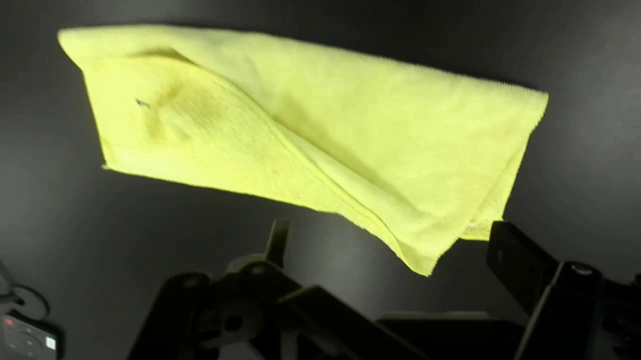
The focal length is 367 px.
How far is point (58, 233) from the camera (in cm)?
42.9
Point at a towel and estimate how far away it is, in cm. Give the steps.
Location: (360, 130)
Edge pixels: (89, 101), (511, 189)
Span in the image = sqrt((511 - 89)^2 + (189 - 101)^2) = 431 px
Physical span ≈ 36.3 cm
Distance = focal length * physical span / span in the image = 367 * 36.3 / 431 = 30.9 cm
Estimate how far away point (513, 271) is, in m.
0.14
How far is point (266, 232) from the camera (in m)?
0.36
